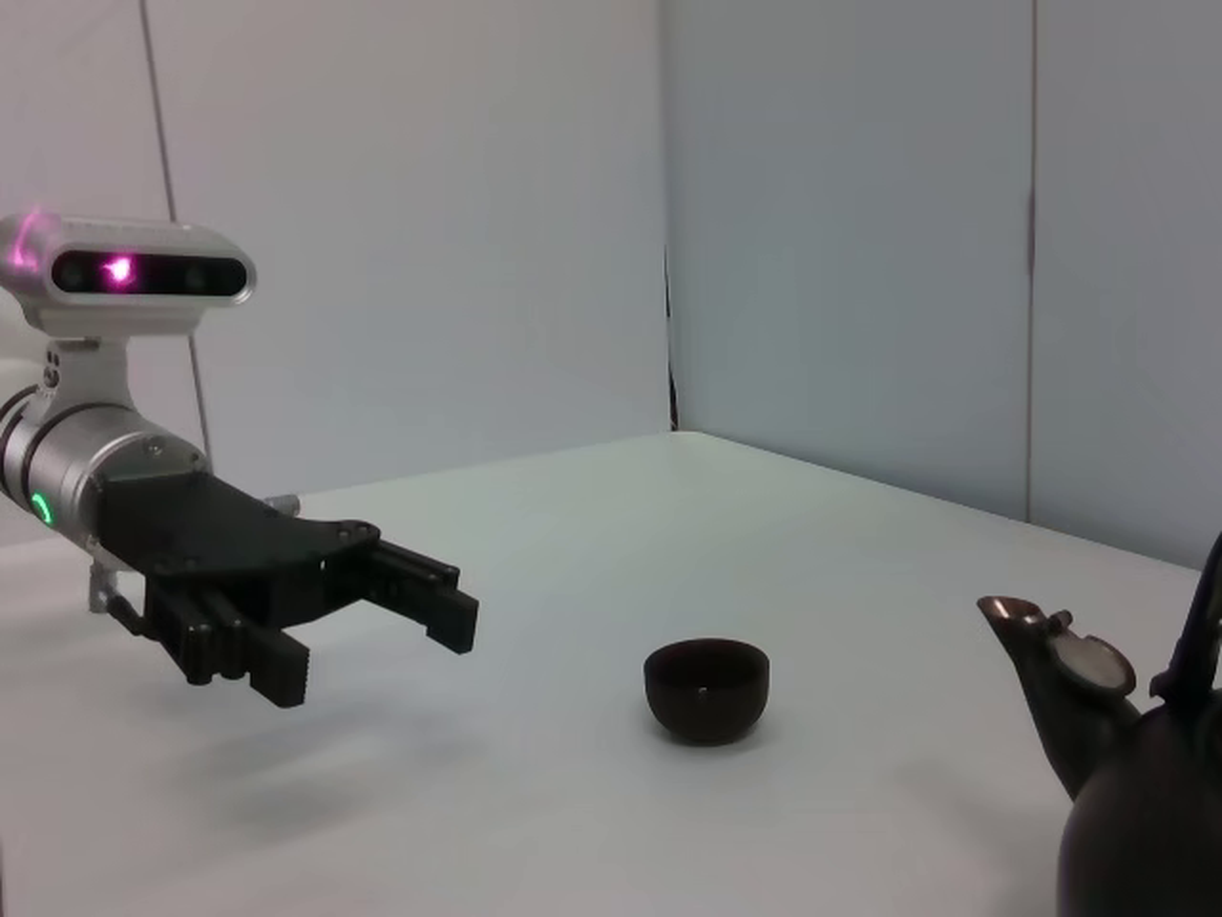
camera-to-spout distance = 32.4 centimeters.
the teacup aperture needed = 4.8 centimeters.
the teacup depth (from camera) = 47.7 centimeters.
